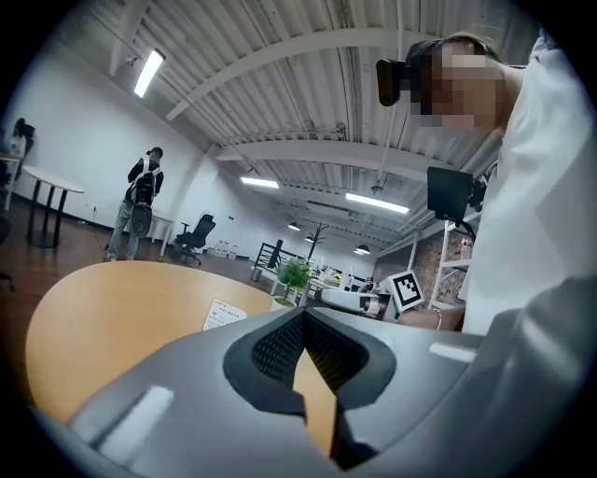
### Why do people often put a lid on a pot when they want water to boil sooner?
The lid traps heat and steam, so the water warms up faster.

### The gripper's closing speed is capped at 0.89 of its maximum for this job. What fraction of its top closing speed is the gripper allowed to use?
The gripper may close at up to 0.89 of its maximum speed.

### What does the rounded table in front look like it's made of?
Wood or wood-look laminate

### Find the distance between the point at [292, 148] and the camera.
Somewhere near 2.38m.

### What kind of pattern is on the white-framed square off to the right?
A blocky black-and-white marker pattern

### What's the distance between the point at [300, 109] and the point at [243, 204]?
Looks like 4.04m.

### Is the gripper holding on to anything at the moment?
No, nothing

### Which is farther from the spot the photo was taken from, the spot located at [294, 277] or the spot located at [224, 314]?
I'd go with the spot located at [294, 277].

